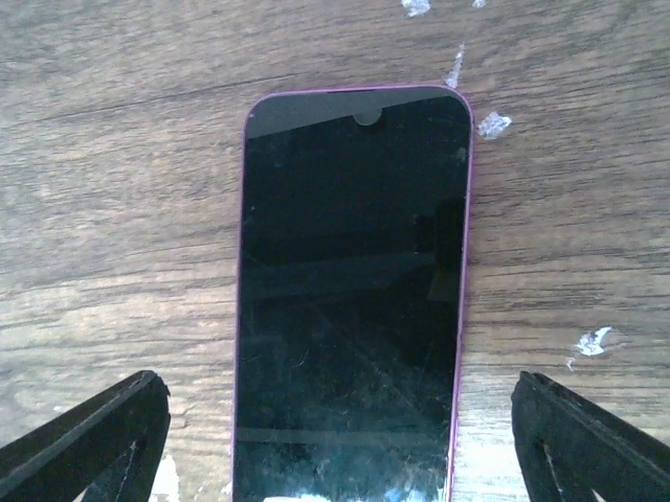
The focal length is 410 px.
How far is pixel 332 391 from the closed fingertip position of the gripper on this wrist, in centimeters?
3.3

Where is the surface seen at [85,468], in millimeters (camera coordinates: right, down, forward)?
(-40, 35, 66)

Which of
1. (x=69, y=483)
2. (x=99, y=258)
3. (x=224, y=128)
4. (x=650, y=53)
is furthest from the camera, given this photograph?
(x=99, y=258)

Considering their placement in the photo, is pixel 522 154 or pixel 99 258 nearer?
pixel 522 154

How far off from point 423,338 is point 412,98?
0.224 ft

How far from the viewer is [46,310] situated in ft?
0.568

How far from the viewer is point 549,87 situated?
0.111m

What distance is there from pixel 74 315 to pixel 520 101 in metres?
0.182

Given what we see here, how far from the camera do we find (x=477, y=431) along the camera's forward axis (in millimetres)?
122

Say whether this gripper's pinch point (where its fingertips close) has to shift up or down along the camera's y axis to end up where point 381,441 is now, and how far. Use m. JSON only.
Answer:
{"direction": "down", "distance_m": 0.023}

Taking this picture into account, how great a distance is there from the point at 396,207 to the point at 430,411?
0.197 ft

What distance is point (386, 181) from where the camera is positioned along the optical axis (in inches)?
4.66

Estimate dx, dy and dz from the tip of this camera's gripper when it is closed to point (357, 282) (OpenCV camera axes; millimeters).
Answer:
(6, -25, 27)

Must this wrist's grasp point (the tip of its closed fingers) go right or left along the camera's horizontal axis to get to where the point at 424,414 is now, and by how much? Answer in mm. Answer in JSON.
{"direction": "right", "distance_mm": 25}

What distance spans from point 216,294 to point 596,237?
0.121m

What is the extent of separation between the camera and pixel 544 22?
0.110 metres

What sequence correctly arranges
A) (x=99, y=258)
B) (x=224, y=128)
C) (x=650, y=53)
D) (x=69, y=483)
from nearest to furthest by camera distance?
1. (x=69, y=483)
2. (x=650, y=53)
3. (x=224, y=128)
4. (x=99, y=258)

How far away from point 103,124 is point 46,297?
0.078 meters

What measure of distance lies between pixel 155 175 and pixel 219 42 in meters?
0.053

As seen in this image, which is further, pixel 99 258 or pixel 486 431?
pixel 99 258

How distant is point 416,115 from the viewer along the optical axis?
115 mm

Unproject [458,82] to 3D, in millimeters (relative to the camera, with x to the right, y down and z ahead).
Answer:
(36, -49, 118)

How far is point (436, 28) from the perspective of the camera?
11.9 cm

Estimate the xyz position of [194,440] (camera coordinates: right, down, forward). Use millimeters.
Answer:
(-53, 72, 154)

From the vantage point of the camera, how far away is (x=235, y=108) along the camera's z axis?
0.140 metres

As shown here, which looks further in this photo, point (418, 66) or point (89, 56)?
point (89, 56)

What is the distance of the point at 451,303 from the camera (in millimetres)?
115
